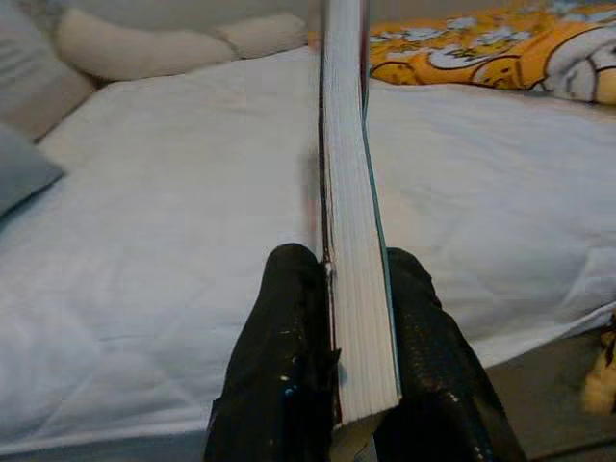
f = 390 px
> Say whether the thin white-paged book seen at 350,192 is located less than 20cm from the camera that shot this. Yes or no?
yes
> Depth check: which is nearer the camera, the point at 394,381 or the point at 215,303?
Going with the point at 394,381.
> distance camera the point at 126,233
Roughly 44.5cm from the viewpoint.
